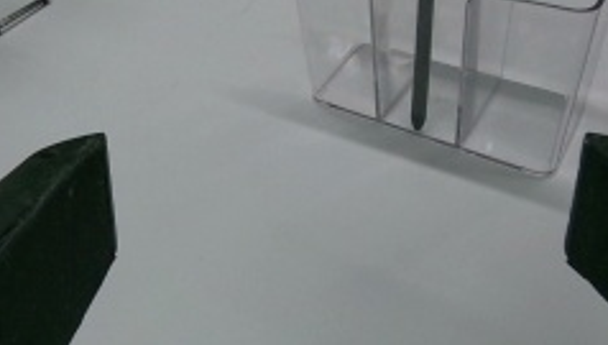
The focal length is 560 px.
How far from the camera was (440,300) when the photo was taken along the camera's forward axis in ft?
0.704

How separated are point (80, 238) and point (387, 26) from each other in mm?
180

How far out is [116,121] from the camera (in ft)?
1.025

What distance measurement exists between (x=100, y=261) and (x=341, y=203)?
16.8 cm

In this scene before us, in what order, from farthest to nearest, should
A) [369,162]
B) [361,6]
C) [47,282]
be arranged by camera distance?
[369,162] → [361,6] → [47,282]

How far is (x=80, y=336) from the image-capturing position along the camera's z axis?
225 millimetres

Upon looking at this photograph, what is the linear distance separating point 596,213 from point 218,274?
0.168 m

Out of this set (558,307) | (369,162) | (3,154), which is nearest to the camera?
(558,307)

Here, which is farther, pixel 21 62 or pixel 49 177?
pixel 21 62

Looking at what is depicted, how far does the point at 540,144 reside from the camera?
0.233 metres

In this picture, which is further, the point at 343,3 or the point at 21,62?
the point at 21,62

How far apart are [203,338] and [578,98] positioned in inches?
6.90

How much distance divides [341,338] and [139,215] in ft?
0.372

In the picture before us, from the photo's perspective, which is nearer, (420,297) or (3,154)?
(420,297)

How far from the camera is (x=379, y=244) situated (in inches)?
9.24

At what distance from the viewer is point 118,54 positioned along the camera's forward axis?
0.358 metres

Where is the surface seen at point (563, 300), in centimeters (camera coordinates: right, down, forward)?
(9.4, 4.6, 20.8)

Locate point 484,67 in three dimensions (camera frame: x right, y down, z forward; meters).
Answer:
(0.071, -0.042, 0.219)

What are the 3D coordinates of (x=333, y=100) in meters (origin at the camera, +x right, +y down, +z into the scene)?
(0.015, -0.038, 0.289)

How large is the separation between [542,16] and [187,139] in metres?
0.182

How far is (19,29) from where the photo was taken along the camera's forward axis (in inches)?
15.82

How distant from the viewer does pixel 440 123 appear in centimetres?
25.7

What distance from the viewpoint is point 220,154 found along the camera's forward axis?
0.928 feet
